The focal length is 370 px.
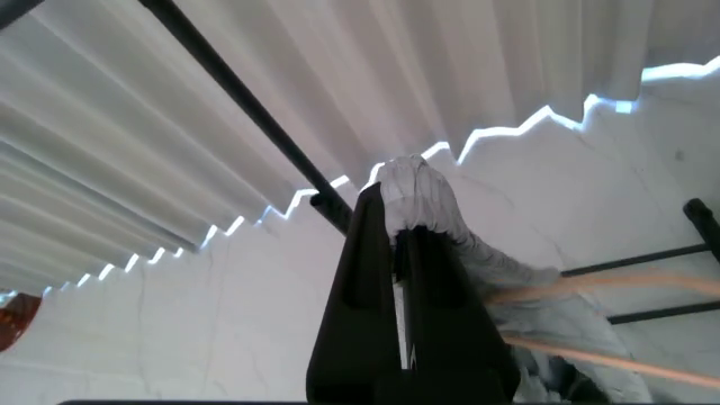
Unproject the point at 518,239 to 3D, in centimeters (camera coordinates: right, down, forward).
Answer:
(51.1, 11.7, 114.9)

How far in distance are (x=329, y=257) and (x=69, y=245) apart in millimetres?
1345

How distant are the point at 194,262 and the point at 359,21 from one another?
138.1cm

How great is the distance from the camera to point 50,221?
1598 millimetres

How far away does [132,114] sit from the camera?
118.1 cm

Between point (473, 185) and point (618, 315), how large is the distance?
1.924 feet

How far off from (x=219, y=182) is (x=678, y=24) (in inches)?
63.47

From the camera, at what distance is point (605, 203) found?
42.75 inches

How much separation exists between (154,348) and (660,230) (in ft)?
6.37

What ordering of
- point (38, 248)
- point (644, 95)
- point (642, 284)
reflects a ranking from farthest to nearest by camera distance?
1. point (38, 248)
2. point (644, 95)
3. point (642, 284)

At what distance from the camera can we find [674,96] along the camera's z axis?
1156 mm

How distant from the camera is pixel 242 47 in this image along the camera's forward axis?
1.02 metres

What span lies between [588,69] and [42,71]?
1.62 m

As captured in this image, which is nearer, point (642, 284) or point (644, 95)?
point (642, 284)

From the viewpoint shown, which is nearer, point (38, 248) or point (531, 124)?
point (531, 124)

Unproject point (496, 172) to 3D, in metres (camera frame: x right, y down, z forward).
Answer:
(0.501, -0.106, 1.301)

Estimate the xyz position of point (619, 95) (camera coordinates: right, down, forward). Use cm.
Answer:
(86.8, -35.4, 119.0)

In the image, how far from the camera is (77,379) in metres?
1.74

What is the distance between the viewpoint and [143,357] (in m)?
1.63

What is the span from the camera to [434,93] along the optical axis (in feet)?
3.84

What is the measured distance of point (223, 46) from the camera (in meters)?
1.01

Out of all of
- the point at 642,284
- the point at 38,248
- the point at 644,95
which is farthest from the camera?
the point at 38,248

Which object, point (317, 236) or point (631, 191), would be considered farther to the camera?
point (317, 236)
